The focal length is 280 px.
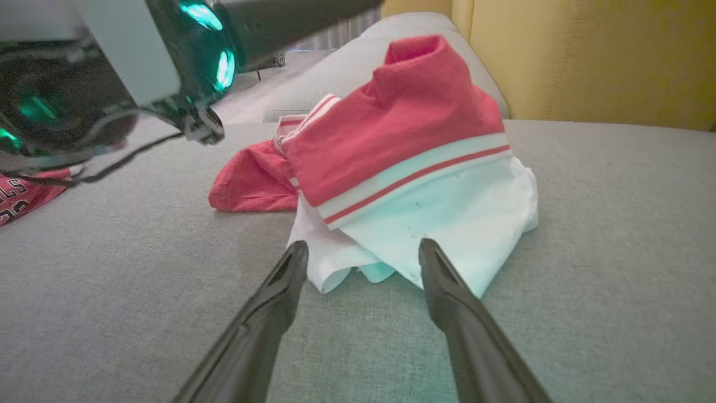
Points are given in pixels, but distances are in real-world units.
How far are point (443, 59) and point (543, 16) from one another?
48.9cm

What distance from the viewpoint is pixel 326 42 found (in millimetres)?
3396

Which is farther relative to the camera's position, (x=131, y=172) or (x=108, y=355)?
(x=131, y=172)

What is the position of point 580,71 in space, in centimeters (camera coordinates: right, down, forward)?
(35.5, -24.3, 42.5)

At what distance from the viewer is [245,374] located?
6.0cm

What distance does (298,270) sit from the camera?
0.10m

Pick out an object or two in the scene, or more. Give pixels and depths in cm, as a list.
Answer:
- garment (403,129): 15.6 cm
- white hem (448,224): 17.6 cm

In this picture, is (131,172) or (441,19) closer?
(131,172)

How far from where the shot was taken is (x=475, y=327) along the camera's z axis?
68 millimetres

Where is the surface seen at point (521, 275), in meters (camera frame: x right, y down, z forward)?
(0.100, 0.032, 0.168)

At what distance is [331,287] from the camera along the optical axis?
0.17 m

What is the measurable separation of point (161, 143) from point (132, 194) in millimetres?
147

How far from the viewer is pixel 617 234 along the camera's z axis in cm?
18.5

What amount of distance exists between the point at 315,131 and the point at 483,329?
0.14 metres

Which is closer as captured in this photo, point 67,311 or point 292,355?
point 292,355

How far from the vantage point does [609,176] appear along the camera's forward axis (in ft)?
0.78

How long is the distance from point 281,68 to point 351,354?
311.6 centimetres

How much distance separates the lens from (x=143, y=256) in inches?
8.31
